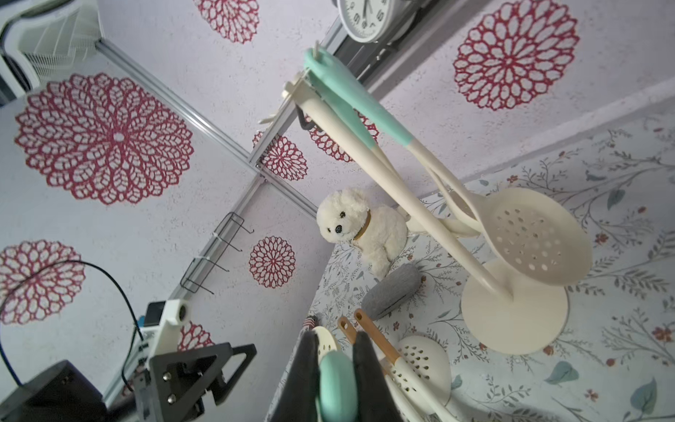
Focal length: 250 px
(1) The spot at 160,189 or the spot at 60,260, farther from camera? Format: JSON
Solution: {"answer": "spot at 160,189"}
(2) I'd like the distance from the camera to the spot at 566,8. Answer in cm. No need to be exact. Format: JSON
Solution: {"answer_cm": 35}
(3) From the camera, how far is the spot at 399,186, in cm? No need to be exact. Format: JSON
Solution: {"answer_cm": 27}
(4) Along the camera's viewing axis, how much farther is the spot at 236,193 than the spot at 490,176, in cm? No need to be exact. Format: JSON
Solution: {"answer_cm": 33}
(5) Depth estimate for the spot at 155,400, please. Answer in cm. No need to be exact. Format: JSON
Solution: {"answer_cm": 24}
